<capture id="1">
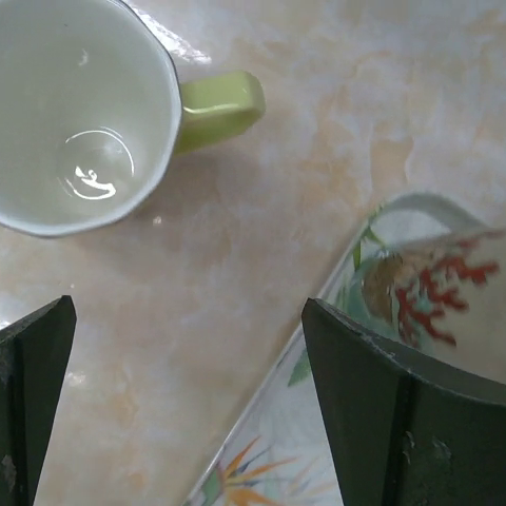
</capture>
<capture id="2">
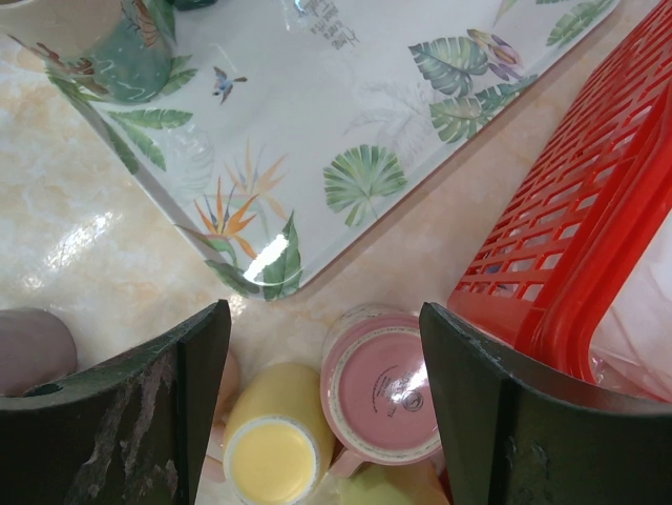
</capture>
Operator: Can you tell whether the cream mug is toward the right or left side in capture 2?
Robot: left
